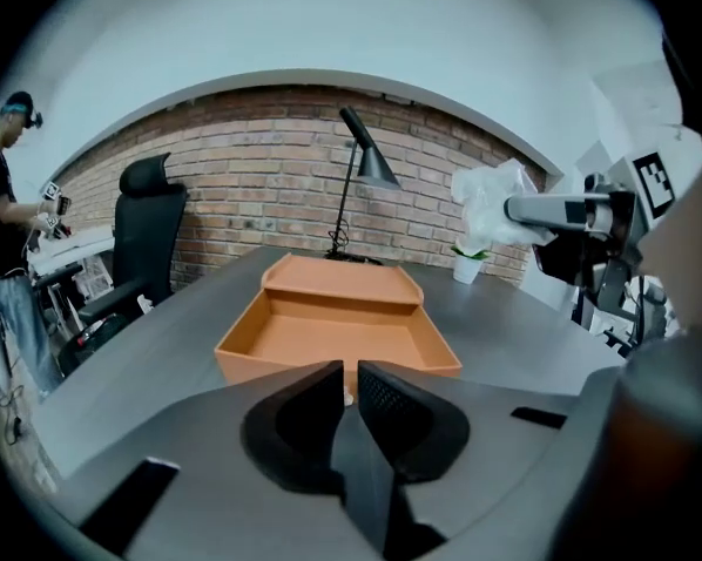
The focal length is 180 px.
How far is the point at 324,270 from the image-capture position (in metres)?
0.332

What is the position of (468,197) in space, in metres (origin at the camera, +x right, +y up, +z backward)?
(0.121, 0.085, -0.150)

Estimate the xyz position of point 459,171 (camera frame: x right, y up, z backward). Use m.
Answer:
(0.112, 0.112, -0.147)

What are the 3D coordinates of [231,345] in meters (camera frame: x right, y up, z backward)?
(-0.130, -0.072, -0.168)

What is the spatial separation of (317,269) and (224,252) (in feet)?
2.214

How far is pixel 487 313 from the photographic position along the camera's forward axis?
1.299ft

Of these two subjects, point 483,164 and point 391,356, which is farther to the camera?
point 483,164

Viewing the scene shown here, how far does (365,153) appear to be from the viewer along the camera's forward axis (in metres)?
0.481

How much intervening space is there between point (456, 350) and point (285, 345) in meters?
0.271

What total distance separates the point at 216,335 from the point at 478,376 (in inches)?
15.48

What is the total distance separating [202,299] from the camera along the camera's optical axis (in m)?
0.297

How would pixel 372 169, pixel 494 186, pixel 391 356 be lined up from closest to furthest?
pixel 494 186, pixel 391 356, pixel 372 169

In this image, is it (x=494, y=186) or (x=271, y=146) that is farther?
(x=271, y=146)

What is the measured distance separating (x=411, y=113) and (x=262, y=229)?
813 mm

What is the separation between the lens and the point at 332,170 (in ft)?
2.077

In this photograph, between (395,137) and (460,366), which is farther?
(395,137)

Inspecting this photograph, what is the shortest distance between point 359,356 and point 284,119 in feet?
2.834

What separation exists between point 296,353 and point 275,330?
58mm

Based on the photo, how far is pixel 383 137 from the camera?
587 mm

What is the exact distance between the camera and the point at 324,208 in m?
0.688

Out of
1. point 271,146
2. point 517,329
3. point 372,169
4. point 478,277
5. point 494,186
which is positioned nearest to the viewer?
point 494,186

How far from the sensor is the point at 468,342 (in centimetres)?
28.3

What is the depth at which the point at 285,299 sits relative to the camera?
0.890 ft
